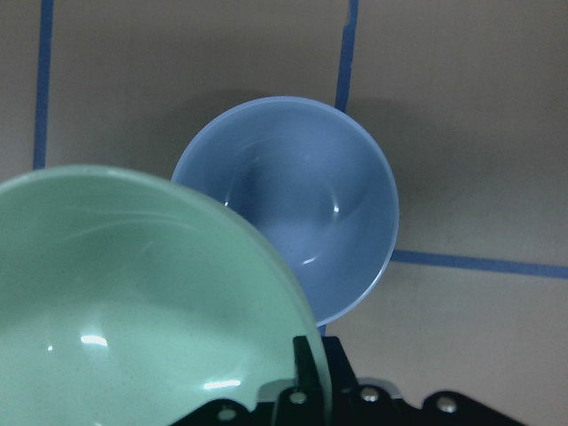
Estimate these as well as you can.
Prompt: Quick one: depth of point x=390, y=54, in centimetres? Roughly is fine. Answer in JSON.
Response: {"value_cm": 32}

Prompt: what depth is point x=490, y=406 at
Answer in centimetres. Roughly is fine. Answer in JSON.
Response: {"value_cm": 35}

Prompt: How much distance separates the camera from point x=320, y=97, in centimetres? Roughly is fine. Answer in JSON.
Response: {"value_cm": 33}

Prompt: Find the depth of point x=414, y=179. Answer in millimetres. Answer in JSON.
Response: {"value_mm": 333}

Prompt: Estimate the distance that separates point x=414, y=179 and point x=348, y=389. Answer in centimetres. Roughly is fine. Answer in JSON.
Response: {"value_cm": 24}

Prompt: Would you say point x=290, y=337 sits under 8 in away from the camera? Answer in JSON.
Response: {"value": true}

